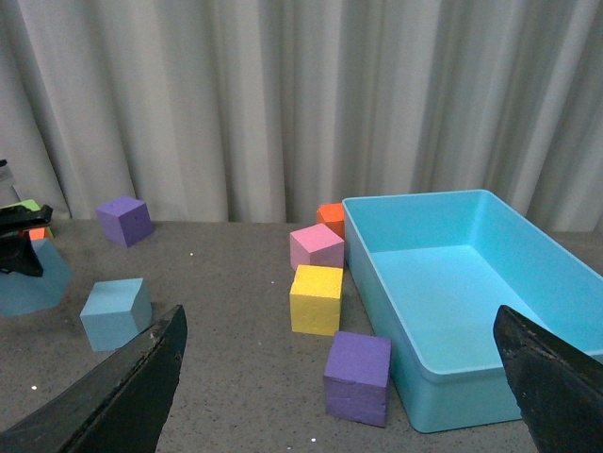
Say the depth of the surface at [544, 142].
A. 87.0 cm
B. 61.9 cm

B

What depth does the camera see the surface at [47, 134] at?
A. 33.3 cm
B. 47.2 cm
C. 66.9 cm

C

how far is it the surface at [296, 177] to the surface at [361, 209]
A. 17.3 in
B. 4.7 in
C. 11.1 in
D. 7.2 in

D

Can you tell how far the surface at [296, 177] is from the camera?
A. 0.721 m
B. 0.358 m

A

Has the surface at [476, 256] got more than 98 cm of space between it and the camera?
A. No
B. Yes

A

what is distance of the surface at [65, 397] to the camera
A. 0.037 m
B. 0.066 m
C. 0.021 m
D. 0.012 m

B

